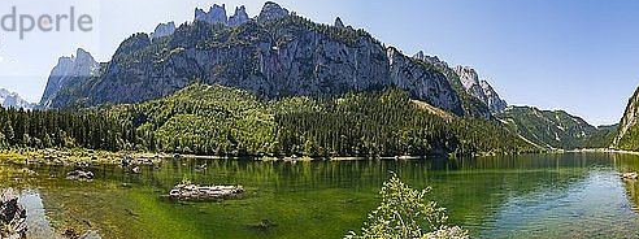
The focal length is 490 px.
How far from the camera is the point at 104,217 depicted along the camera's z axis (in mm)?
55363

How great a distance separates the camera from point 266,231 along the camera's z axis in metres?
52.9

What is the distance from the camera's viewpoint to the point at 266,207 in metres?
70.6

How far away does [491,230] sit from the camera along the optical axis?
5689cm

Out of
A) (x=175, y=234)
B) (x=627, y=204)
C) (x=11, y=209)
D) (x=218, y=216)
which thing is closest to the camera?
(x=11, y=209)

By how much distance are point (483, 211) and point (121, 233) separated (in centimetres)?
4914

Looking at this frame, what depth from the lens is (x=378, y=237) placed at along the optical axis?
25.5 m

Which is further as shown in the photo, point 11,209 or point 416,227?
point 11,209

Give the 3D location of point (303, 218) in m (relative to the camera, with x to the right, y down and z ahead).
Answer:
(-2.08, 12.55, 61.35)

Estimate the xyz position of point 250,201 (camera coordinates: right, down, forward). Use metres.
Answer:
(-10.88, 12.88, 75.42)

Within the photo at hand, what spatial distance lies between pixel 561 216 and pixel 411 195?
49172 millimetres

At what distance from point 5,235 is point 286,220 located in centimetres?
3088

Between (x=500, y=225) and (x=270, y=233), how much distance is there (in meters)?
28.4

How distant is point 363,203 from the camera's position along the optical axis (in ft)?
250

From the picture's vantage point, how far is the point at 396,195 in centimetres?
2681

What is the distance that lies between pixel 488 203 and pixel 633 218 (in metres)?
20.7

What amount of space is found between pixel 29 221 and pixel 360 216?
38573 millimetres

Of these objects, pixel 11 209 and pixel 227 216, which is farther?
pixel 227 216

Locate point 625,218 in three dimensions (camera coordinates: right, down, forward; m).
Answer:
(37.64, 12.27, 62.02)

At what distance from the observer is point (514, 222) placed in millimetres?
62113

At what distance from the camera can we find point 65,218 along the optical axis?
2045 inches

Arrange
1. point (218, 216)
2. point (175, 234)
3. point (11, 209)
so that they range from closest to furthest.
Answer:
point (11, 209) < point (175, 234) < point (218, 216)

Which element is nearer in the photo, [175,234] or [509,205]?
[175,234]
